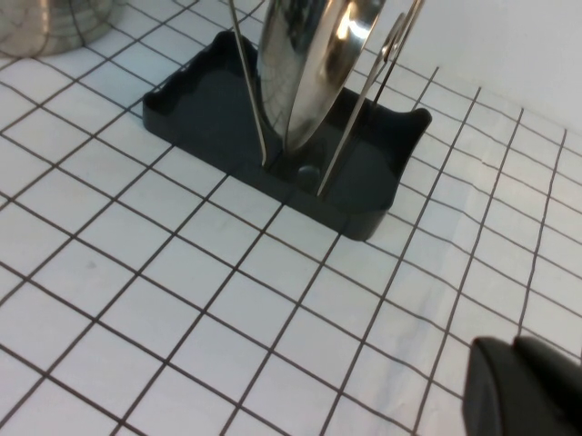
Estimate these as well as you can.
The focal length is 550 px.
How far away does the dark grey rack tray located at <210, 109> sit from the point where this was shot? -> 18.3 inches
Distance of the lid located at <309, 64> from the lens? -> 12.2 inches
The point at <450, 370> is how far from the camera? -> 14.7 inches
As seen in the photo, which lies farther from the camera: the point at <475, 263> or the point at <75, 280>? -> The point at <475, 263>
